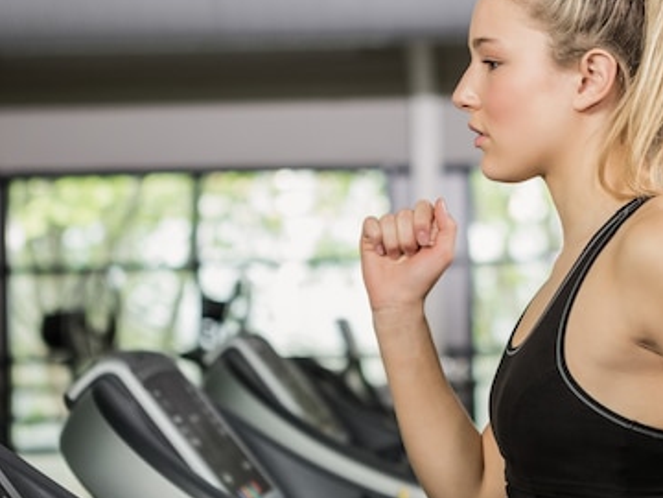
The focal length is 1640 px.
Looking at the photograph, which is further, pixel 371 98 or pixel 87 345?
pixel 371 98

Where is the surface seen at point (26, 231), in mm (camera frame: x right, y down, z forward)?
(-1827, -105, 9941)

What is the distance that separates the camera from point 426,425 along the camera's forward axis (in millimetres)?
1278

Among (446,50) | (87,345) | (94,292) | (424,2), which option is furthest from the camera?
(446,50)

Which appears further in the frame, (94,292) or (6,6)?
(94,292)

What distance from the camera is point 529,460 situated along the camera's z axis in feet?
3.50

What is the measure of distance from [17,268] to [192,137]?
1.31m

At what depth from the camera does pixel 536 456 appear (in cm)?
106

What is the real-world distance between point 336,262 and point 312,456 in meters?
6.90

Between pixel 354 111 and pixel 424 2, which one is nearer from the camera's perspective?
pixel 424 2

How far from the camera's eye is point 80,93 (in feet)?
32.8

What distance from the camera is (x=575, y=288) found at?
41.4 inches

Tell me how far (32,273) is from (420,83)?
259 cm

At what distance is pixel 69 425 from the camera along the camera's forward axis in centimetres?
188

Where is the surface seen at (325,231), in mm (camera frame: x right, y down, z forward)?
(-38, -104, 9713)

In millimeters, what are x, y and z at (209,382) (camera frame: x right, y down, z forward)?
(-222, 243, 2992)

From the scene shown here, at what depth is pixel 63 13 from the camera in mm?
4598

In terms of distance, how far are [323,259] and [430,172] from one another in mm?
817

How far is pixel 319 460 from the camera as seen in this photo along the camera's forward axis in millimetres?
2816

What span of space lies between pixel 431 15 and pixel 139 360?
104 inches

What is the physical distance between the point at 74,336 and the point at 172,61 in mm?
4397

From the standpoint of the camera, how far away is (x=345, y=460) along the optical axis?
2.82 metres

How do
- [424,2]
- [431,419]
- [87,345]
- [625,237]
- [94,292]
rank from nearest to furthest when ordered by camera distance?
[625,237] < [431,419] < [424,2] < [87,345] < [94,292]
